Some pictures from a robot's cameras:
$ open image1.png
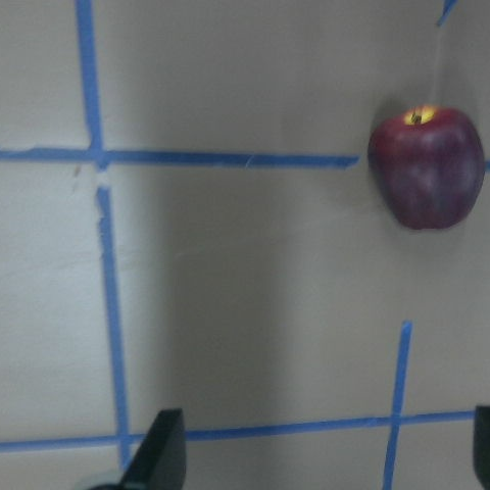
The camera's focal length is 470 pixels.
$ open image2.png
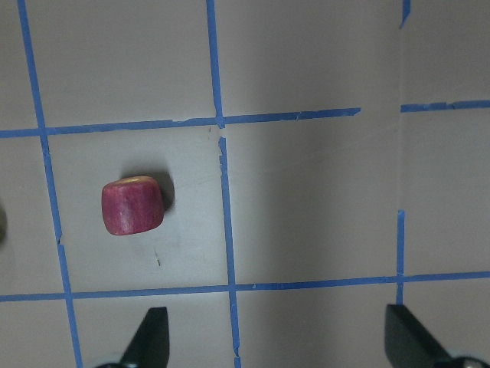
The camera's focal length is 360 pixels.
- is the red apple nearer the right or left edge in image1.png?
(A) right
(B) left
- (A)
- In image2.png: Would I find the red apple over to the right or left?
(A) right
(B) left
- (B)
